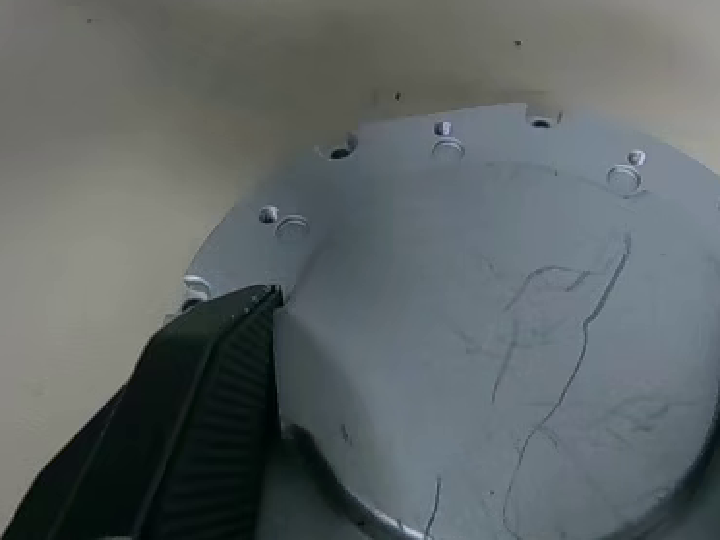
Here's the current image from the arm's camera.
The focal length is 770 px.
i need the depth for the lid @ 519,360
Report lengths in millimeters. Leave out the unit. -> 92
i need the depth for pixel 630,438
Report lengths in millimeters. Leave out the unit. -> 86
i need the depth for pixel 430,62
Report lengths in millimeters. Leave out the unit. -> 167
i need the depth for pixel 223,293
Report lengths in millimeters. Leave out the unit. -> 104
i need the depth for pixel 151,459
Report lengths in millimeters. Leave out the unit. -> 64
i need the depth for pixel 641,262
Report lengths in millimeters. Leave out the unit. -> 99
